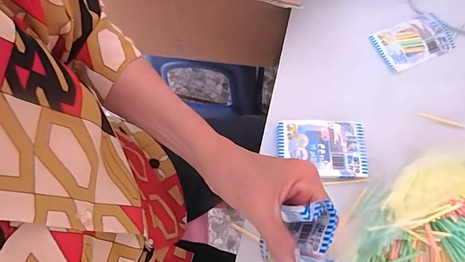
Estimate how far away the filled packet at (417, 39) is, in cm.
46.9
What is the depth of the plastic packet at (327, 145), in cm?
40.8
